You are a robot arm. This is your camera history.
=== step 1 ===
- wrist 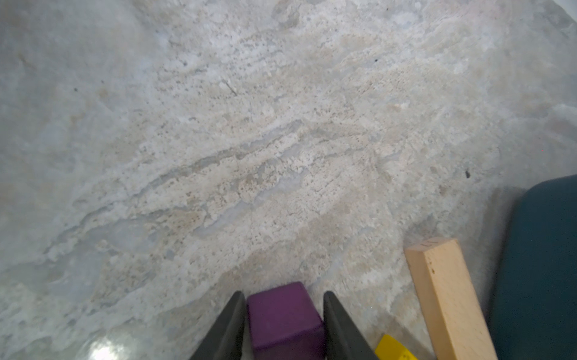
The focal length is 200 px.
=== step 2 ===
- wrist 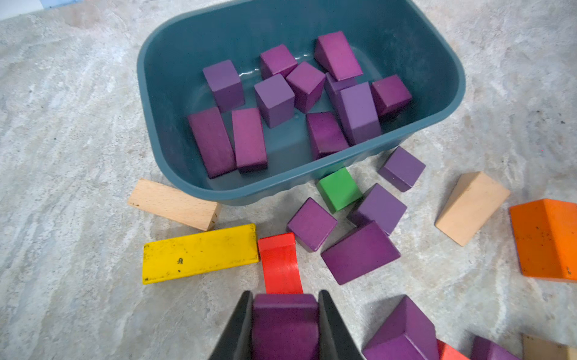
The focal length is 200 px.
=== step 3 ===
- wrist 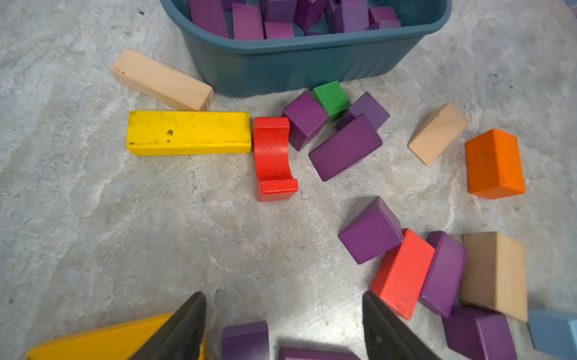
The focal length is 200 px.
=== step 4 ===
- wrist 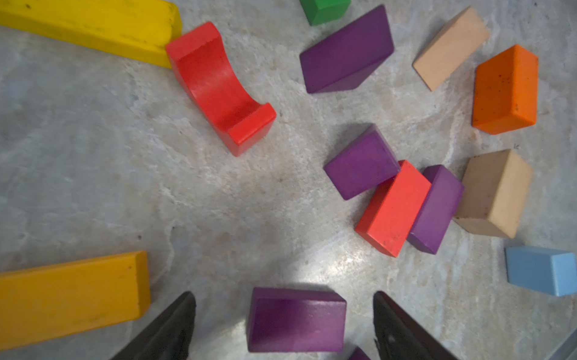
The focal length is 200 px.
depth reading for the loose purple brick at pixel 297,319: 11.7 cm.
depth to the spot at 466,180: 17.5 cm.
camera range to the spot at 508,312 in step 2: 16.8 cm.
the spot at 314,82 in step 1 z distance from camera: 12.8 cm.
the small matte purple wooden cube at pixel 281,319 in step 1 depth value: 7.9 cm.
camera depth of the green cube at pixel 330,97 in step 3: 19.4 cm.
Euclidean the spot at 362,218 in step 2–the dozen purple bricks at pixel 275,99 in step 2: 12.4 cm.
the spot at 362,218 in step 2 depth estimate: 16.6 cm.
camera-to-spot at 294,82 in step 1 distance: 12.5 cm.
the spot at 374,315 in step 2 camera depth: 16.4 cm.
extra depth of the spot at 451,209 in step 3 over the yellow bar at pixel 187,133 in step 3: 5.0 cm.
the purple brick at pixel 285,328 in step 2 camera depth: 7.6 cm.
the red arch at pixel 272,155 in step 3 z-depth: 16.7 cm.
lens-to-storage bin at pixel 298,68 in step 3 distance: 16.6 cm.
